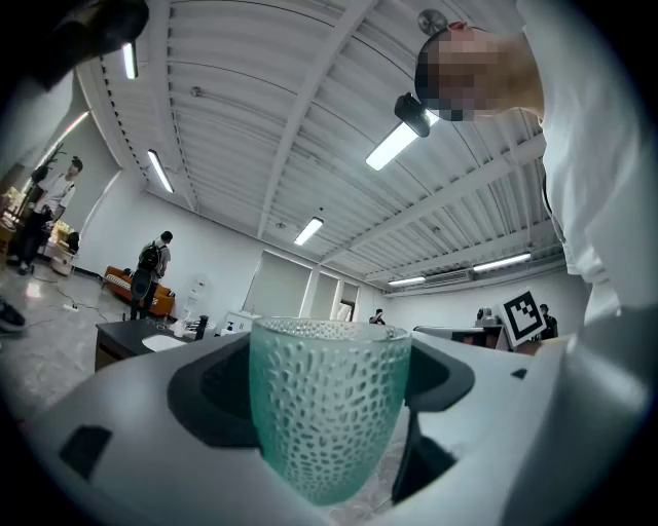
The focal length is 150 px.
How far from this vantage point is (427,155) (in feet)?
4.312

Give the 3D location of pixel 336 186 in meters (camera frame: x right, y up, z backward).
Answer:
(0.116, 1.028, -2.061)

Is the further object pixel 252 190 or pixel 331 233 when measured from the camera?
pixel 331 233

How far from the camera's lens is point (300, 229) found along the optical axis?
333.4 cm

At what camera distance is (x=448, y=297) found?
3.710 meters

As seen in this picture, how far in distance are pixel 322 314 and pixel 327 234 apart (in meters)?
2.441

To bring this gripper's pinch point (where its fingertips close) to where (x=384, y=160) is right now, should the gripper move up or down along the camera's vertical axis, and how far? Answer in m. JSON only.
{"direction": "up", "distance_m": 0.977}

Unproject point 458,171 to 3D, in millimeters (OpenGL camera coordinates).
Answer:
(1485, 1014, -1322)

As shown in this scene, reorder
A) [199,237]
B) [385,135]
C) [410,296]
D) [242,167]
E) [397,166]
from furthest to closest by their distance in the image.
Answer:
[410,296] > [199,237] > [242,167] > [397,166] > [385,135]

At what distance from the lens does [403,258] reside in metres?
3.516

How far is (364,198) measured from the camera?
216.6 cm

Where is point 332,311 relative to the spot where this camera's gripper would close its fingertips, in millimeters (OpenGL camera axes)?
(118, -1566, -4490)

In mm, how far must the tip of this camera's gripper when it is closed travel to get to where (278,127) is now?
2046

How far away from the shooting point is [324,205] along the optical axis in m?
2.506

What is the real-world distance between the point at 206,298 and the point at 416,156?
4.607 meters

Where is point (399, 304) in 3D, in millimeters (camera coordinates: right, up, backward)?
(2532, -1628, -5127)

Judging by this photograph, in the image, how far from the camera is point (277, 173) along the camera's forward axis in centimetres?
180.2

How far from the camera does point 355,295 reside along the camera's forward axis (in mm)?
5180

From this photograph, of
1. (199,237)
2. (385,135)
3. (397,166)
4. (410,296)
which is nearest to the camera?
(385,135)

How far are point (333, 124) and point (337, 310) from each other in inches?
179.20

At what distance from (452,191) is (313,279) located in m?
3.886

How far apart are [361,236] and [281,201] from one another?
1.658 meters

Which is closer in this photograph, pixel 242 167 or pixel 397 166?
pixel 397 166

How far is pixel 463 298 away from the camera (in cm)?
333.1

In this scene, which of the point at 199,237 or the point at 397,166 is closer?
the point at 397,166

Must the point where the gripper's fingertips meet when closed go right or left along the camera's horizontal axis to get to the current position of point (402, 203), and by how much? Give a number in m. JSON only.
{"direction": "right", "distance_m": 1.066}

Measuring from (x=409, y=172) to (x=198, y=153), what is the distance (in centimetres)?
306.5
